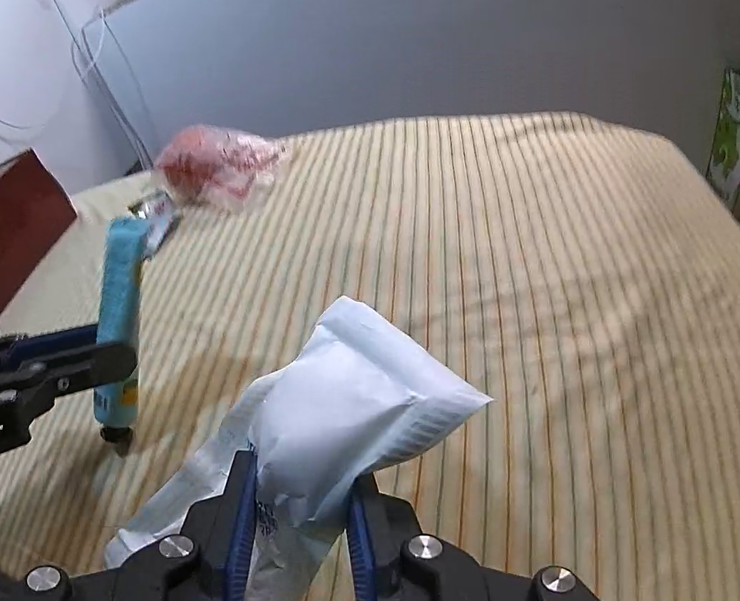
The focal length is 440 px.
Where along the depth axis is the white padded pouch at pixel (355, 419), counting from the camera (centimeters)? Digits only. 9.6
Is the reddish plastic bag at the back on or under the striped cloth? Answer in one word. On
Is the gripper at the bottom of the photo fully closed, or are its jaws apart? Its jaws are apart, with a white package between them.
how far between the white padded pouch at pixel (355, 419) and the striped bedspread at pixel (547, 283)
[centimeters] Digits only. 16.7
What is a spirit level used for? It is used to check whether a surface is perfectly horizontal or vertical.
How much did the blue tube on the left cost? I can't tell the tube's price from the photo.
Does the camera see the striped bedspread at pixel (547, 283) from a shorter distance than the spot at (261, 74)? yes
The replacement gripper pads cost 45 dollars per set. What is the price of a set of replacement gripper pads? 45 dollars per set
